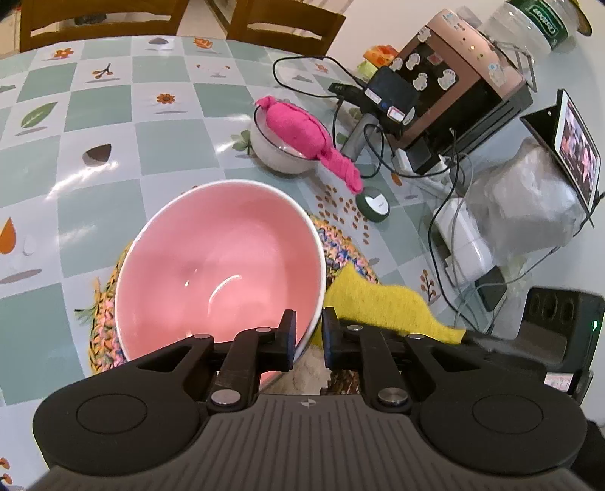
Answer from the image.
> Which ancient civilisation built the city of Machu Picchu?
Machu Picchu was built by the Inca.
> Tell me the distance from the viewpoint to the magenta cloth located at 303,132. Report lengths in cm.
31.6 centimetres
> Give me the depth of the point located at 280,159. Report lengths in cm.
32.6 centimetres
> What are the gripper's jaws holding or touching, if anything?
The rim of the pink bowl.
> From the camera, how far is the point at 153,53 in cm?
36.0 centimetres
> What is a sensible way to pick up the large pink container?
Grip it by the rim and keep it level.
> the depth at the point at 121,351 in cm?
18.2 centimetres
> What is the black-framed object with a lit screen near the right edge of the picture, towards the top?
It looks like a tablet or small display showing a picture.
